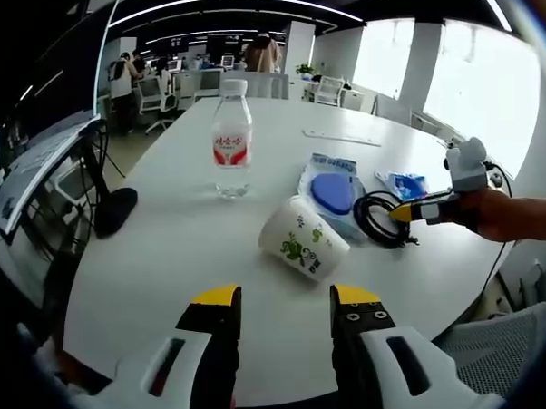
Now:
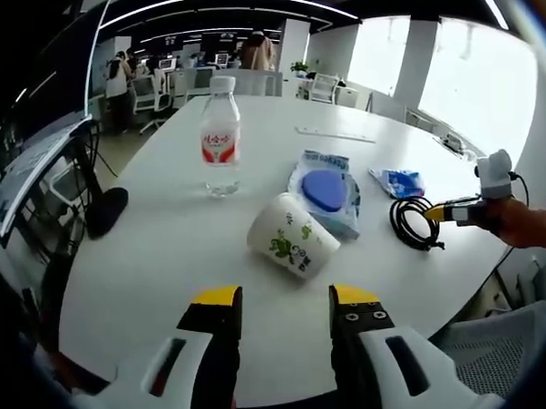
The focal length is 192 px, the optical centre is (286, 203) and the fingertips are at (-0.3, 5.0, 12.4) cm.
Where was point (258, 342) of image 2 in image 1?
[263, 342]
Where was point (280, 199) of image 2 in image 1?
[291, 201]
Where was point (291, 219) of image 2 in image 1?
[302, 222]
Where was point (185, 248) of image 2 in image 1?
[195, 249]
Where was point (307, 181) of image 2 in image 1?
[316, 184]
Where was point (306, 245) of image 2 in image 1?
[316, 247]
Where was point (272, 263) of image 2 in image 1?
[284, 265]
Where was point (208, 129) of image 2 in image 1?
[220, 131]
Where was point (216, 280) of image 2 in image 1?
[222, 281]
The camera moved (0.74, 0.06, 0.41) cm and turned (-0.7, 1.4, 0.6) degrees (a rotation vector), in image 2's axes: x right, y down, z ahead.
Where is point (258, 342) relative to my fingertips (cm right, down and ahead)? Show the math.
In image 1: (263, 342)
Lens distortion: too large to triangulate
Depth ~ 14.2 cm
Right of the camera ~ -2.5 cm
Down from the camera ~ 12.8 cm
Offset = (right, down, depth) - fingertips = (-2.5, 12.8, 14.2) - (-0.3, 5.0, 12.4) = (-2.2, 7.8, 1.8) cm
Would the fingertips close on that exact spot? no
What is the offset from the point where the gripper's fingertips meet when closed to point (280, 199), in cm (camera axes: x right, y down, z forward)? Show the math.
In image 1: (291, 201)
Lens distortion: small
With the camera's turn undone = (291, 201) rotated by (0.7, -1.4, -0.6) degrees = (286, 199)
Disparity in x = 286 - 280 = 6 px, too small to triangulate
Depth ~ 19.3 cm
Right of the camera = (x - centre x) * depth / focal length = (280 - 286) * 19.3 / 192 = -0.6 cm
Down from the camera = (y - centre y) * depth / focal length = (199 - 203) * 19.3 / 192 = -0.4 cm
Offset = (right, down, depth) - fingertips = (-0.6, -0.4, 19.3) - (-0.3, 5.0, 12.4) = (-0.3, -5.4, 6.9) cm
Would the fingertips close on that exact spot? no
